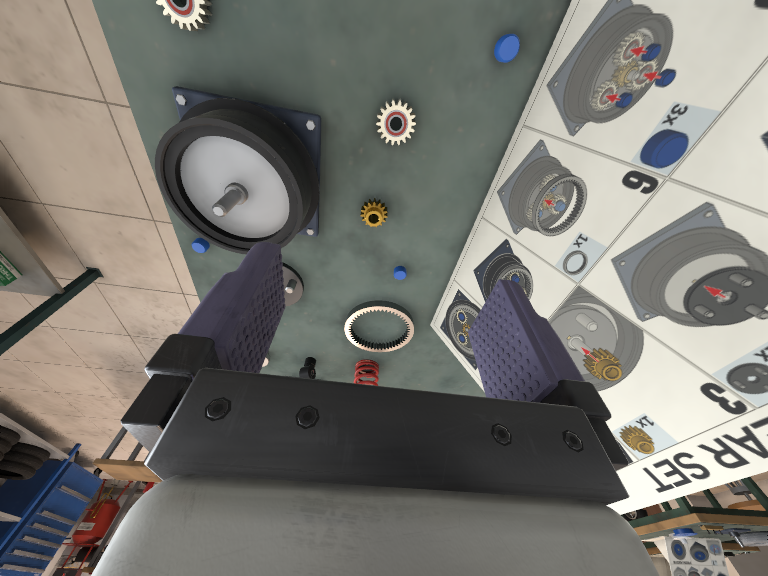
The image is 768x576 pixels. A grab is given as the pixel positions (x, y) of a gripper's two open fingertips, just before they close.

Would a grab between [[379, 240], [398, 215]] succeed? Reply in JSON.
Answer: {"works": false, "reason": "misses"}

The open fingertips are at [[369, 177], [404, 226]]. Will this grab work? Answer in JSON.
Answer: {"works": false, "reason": "slips"}

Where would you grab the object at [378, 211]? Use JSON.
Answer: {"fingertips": [[341, 211], [405, 212]]}

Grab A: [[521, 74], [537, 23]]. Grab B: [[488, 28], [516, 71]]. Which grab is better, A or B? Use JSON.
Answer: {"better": "B", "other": "misses"}

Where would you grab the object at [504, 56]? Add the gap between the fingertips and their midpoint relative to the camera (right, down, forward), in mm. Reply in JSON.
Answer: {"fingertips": [[498, 78], [511, 17]], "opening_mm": 41, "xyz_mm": [107, -211, 246]}

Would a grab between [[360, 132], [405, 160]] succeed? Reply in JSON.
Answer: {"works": false, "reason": "slips"}

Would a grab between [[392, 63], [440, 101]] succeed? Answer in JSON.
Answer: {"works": false, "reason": "misses"}

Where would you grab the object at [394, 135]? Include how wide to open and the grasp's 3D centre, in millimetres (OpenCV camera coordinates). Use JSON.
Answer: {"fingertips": [[366, 126], [425, 116]], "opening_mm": 61, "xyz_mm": [12, -170, 283]}

